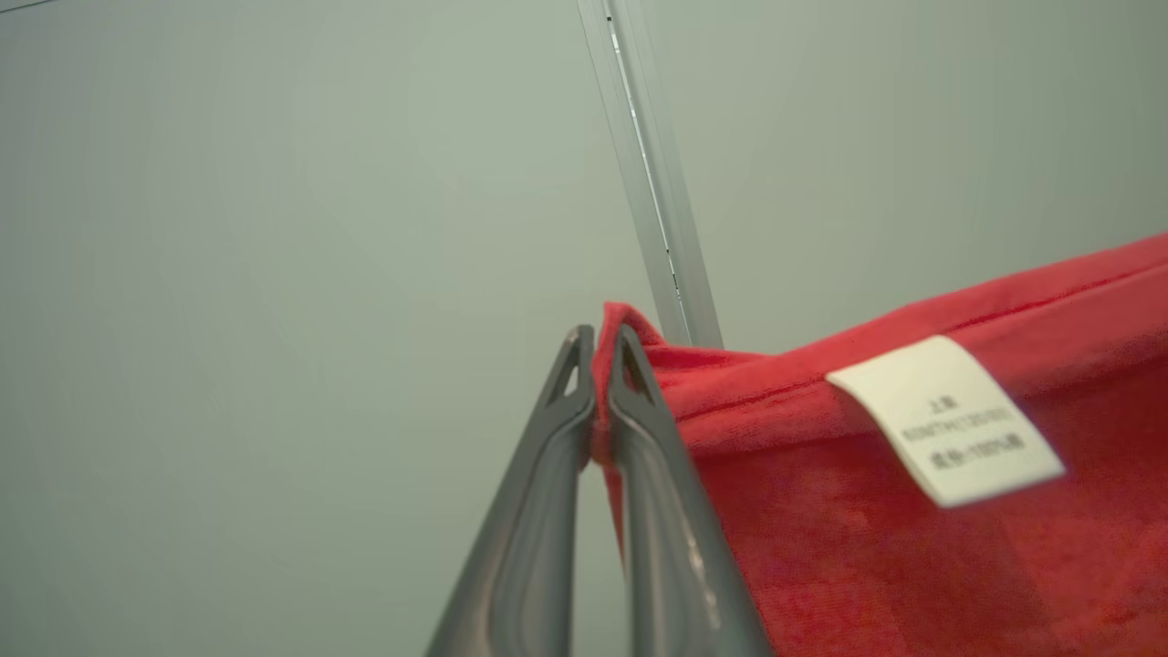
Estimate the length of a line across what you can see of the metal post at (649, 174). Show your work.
Real size ≈ 6.6 cm
Edges: (623, 180), (680, 167)
Size in the image = √((680 − 623)² + (180 − 167)²) = 58 px
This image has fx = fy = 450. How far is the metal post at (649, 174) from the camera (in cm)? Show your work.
Depth = focal length × real size / size in the image = 450 × 6.6 / 58 = 51.2 cm
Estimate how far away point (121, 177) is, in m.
0.418
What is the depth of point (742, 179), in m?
0.497
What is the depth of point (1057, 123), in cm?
51.7
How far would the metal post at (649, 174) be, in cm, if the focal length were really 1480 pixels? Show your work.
Depth = focal length × real size / size in the image = 1480 × 6.6 / 58 = 168.4 cm
